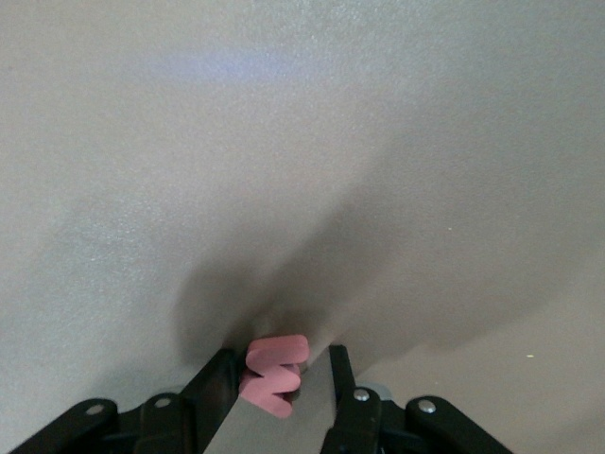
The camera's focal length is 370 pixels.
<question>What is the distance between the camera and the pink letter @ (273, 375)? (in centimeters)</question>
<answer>approx. 14.5 cm</answer>
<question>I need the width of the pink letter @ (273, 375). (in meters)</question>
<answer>approx. 0.023 m</answer>
